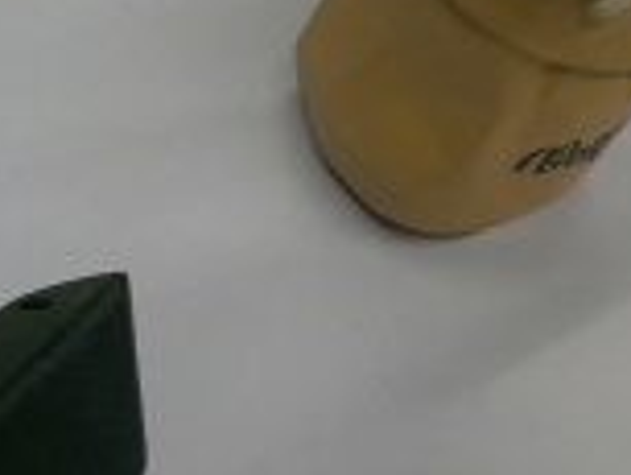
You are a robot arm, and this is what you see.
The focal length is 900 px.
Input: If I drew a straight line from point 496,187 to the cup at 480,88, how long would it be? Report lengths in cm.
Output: 3 cm
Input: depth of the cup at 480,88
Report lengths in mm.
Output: 181 mm
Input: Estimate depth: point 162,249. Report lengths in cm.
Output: 20 cm
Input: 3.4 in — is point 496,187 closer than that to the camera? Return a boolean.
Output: false
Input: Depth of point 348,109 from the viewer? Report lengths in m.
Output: 0.20 m
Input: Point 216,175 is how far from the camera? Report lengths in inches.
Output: 8 in
